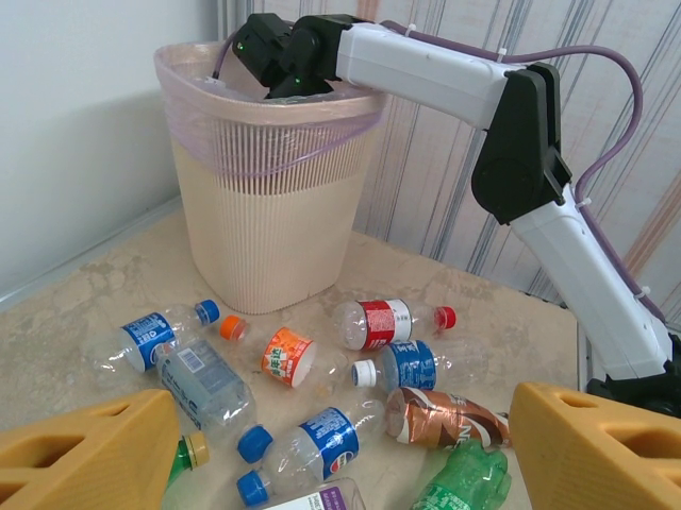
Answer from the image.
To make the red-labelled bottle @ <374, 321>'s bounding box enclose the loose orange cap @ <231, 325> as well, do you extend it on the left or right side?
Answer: Left.
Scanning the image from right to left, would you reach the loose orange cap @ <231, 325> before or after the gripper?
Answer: After.
